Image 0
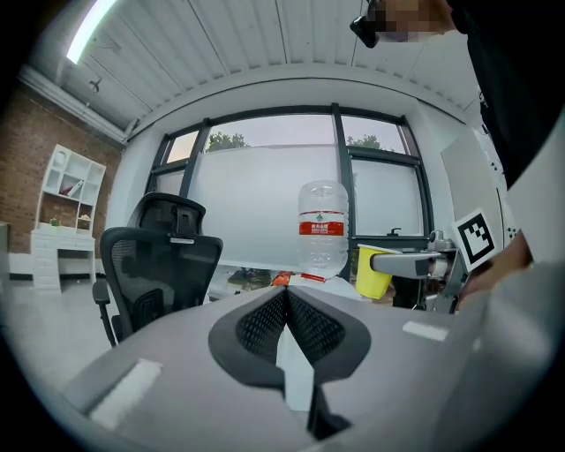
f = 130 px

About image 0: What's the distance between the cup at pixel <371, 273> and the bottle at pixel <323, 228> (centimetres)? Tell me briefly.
I'd say 34.1 cm.
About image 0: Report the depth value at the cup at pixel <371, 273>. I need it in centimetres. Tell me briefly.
That's 17.6 cm.
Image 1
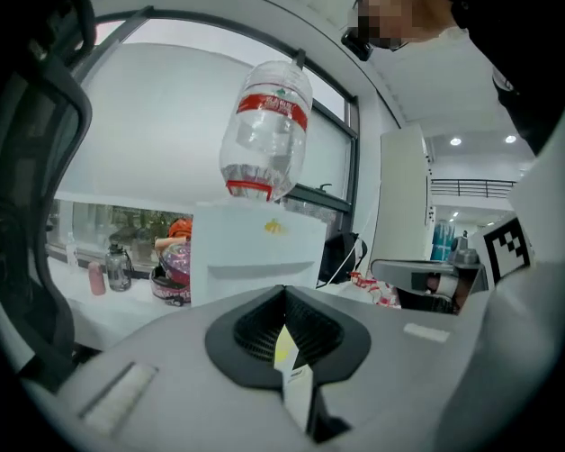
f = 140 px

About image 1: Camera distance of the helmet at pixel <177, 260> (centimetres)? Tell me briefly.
Roughly 43.7 cm from the viewpoint.
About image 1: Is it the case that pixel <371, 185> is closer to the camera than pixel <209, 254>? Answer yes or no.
no
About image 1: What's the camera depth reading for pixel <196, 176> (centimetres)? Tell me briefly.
The depth is 65.5 cm.
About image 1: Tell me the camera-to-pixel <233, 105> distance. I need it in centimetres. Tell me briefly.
Roughly 66.7 cm from the viewpoint.
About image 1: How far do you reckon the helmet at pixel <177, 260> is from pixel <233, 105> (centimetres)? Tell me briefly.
Around 93.7 cm, point to point.
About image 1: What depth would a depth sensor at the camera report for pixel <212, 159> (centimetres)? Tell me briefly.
Close to 67.8 cm.
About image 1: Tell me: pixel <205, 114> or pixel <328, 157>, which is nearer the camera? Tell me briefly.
Pixel <205, 114>, I think.
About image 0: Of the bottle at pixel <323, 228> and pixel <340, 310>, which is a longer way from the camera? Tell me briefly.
Looks like the bottle at pixel <323, 228>.
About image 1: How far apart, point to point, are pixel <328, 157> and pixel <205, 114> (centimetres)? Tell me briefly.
Roughly 103.6 cm.
